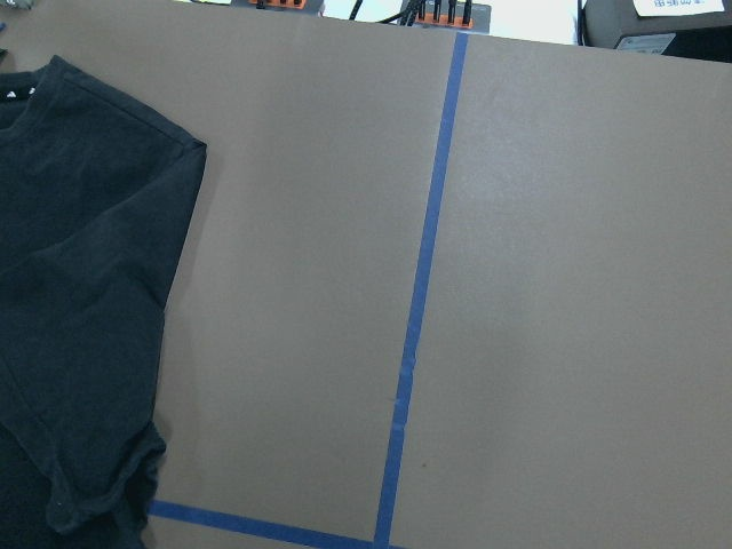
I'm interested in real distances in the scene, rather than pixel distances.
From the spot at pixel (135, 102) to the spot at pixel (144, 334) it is 0.195 m.
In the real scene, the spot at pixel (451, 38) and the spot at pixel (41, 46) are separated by 0.352 m, point to point.
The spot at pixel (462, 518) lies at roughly 0.344 m from the camera.
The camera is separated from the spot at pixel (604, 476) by 0.348 m.
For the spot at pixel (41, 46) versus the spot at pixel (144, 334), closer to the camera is the spot at pixel (144, 334).
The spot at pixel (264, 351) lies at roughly 0.378 m from the camera.
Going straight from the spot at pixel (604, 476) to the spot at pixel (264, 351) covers 0.244 m.
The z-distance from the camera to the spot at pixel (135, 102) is 0.431 m.
